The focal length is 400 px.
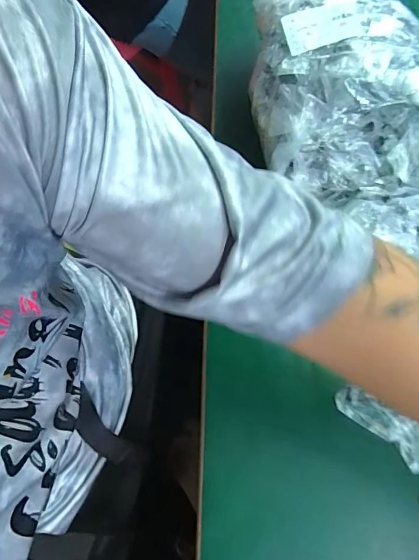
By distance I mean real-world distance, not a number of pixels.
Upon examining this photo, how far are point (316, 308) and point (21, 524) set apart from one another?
10.64 inches

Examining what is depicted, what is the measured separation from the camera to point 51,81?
5.87 inches

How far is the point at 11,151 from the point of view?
0.485 ft

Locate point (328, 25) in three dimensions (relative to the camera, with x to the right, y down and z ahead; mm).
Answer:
(119, -256, 375)

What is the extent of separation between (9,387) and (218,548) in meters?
0.22

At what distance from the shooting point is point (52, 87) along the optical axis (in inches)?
5.91

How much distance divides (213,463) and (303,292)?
0.22 meters

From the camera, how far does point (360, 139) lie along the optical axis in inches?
15.05

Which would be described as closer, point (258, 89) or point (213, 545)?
point (213, 545)

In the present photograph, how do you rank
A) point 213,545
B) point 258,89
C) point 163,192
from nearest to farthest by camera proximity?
point 163,192 < point 213,545 < point 258,89

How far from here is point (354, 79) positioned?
345mm

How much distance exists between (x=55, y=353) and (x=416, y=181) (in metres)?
0.37

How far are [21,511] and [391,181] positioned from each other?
426 mm

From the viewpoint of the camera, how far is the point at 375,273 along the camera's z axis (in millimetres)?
235

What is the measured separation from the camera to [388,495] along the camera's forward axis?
37.7 cm

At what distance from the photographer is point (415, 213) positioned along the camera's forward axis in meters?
0.39

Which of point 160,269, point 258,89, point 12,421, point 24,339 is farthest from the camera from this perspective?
point 258,89

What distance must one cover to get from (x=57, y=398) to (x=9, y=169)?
231mm

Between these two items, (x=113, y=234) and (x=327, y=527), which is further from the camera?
(x=327, y=527)

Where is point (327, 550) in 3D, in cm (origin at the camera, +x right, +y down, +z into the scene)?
(9.4, 21.4, 37.1)

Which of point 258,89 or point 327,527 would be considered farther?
point 258,89

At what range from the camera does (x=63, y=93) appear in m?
0.15

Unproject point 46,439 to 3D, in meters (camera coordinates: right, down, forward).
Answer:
(-0.128, 0.120, 0.325)
